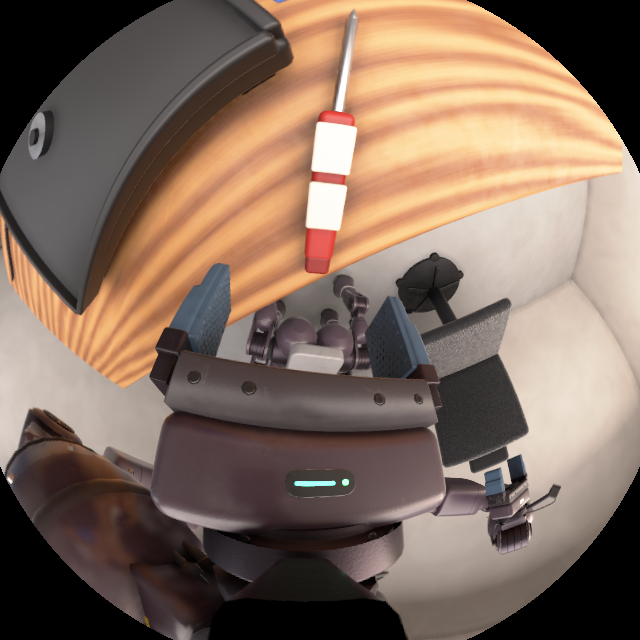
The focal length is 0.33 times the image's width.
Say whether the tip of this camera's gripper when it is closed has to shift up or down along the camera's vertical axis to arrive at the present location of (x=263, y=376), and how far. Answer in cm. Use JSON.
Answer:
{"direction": "down", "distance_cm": 2.8}

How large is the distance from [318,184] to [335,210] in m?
0.032

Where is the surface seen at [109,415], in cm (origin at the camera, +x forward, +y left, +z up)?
(114.2, 199.1, -90.3)

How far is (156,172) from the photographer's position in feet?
0.413

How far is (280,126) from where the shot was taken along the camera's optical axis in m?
0.144

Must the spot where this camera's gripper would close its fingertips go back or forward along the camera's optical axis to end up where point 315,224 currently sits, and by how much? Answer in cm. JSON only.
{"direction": "forward", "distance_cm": 7.0}

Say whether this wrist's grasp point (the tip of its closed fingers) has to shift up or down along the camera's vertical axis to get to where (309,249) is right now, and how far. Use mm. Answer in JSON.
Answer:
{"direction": "up", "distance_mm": 69}

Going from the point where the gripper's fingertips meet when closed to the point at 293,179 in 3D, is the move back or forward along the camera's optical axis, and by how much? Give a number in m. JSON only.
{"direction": "forward", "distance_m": 0.058}

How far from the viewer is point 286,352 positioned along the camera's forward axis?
2.397ft

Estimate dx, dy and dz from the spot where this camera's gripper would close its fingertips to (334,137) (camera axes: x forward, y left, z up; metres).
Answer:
(0.005, -0.021, 0.147)

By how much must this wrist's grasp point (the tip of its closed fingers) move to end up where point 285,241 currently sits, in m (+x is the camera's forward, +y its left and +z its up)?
(0.114, 0.033, 0.085)

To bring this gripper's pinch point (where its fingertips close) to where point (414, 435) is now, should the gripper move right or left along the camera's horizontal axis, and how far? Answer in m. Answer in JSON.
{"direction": "right", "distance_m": 0.041}

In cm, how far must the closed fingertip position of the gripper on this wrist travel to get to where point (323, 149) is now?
14.0

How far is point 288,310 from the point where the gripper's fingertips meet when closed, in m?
1.239

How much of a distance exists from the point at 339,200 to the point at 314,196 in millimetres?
24

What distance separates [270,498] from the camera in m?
0.038

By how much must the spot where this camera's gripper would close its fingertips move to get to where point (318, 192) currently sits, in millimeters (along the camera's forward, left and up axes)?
(45, -7, 110)

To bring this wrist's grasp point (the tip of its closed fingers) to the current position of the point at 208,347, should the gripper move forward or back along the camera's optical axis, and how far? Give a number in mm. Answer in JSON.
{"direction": "back", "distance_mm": 38}

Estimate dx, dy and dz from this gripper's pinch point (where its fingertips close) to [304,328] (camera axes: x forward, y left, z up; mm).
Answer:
(602, 45, -40)

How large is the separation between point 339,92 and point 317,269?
0.200 meters
